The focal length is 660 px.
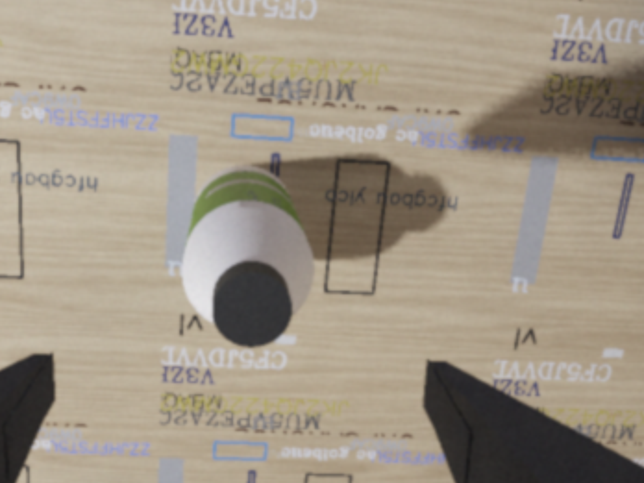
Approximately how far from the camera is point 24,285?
0.365 meters

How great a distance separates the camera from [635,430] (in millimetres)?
449

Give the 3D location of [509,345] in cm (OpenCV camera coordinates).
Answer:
(11.3, 6.3, 41.8)

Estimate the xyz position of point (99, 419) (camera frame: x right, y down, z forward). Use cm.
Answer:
(-13.6, 10.8, 39.6)

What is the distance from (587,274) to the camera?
411 millimetres

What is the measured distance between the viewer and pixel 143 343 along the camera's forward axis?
0.385 metres

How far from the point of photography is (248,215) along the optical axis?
27.1 cm

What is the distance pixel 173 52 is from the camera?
338 millimetres

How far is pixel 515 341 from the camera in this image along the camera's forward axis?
1.372 feet

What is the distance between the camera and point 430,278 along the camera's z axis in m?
0.398
